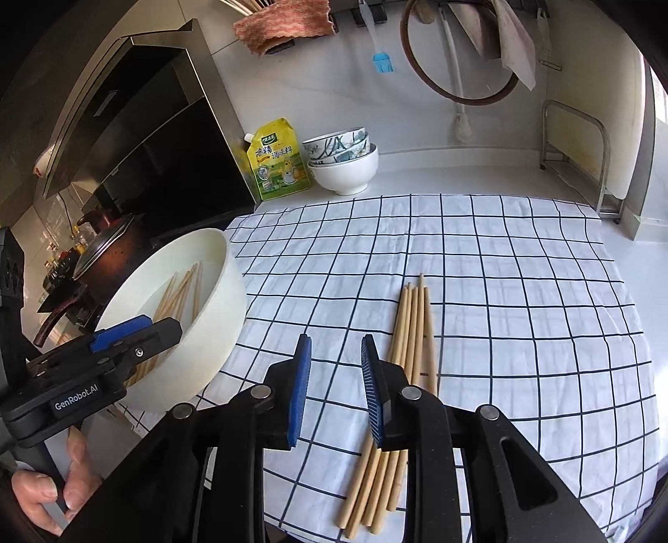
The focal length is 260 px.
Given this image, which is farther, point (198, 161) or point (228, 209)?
point (228, 209)

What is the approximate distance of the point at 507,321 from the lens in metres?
0.208

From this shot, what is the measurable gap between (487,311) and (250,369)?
25.2 centimetres

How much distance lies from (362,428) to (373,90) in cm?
54.0

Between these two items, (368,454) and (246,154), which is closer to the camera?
(368,454)

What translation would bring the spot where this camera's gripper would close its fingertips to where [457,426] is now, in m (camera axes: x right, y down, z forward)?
(0.037, 0.008, -0.064)

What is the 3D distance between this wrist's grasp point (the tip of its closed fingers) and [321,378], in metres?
0.109

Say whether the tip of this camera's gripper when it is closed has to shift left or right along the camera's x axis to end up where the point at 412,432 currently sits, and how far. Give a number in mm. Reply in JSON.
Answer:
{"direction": "right", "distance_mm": 21}

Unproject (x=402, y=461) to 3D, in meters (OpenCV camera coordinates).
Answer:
(0.050, 0.130, 0.152)

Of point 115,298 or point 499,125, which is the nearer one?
point 115,298

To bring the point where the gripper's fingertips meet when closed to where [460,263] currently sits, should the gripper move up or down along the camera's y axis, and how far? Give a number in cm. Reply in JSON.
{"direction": "up", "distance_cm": 6.2}

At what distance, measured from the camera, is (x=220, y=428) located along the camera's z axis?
6.4 centimetres

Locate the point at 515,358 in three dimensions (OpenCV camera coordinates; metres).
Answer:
(0.160, 0.065, 0.180)

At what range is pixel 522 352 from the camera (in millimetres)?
181

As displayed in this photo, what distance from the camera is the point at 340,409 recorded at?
200 millimetres

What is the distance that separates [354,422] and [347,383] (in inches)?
1.49

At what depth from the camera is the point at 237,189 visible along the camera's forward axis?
1.729 ft

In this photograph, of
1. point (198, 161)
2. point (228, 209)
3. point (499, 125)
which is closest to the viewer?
point (499, 125)

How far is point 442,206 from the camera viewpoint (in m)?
0.340

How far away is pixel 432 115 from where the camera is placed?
0.403 metres

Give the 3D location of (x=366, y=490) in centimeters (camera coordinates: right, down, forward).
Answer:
(2.3, 14.9, 14.2)

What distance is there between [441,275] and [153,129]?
0.684 metres

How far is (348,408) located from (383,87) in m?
0.527

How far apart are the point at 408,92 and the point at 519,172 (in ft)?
0.910

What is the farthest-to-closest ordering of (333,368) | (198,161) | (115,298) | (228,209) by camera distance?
(228,209)
(198,161)
(115,298)
(333,368)

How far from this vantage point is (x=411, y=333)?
229 millimetres

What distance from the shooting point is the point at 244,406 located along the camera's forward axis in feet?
0.226
